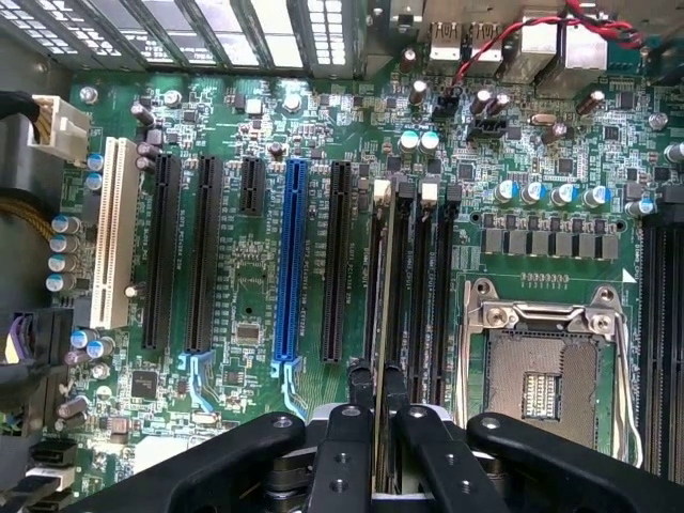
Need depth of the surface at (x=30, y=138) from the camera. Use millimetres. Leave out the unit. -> 180
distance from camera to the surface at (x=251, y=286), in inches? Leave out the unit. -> 7.8
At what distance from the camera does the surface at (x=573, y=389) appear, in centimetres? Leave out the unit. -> 18.8
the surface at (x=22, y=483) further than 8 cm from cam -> Yes.
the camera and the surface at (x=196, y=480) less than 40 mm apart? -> No.
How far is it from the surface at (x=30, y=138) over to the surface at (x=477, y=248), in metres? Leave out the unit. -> 0.203
